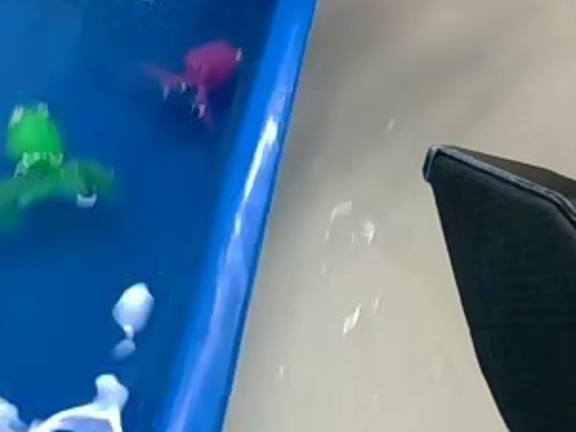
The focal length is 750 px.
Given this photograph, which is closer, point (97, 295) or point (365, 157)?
point (97, 295)

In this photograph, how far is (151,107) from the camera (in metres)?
0.230

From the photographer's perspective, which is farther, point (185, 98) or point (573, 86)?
point (573, 86)

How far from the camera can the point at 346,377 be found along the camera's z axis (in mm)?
209

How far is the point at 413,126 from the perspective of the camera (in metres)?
0.285

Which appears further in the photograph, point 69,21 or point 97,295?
point 69,21

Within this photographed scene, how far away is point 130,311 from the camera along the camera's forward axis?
0.187m

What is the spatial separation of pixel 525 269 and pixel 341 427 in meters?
0.128

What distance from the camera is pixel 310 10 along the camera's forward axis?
19.2 centimetres

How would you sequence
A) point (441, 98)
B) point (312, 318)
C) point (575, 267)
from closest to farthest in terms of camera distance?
point (575, 267), point (312, 318), point (441, 98)

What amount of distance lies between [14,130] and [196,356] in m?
0.110

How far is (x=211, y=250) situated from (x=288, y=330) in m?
0.073

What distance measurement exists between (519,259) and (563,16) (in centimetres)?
32.0

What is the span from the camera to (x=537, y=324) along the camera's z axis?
80 mm

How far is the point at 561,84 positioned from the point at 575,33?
0.044m

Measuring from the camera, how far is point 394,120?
283 millimetres

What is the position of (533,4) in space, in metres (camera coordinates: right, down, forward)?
(0.116, -0.101, 0.369)

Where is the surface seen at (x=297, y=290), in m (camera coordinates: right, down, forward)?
(0.002, 0.021, 0.221)

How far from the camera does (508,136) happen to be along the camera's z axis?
29.8 cm

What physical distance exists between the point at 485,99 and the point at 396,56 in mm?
39

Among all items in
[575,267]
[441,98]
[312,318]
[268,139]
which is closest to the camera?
[575,267]

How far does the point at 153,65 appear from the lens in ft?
0.792

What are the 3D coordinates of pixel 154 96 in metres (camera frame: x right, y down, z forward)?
(-0.042, -0.038, 0.233)
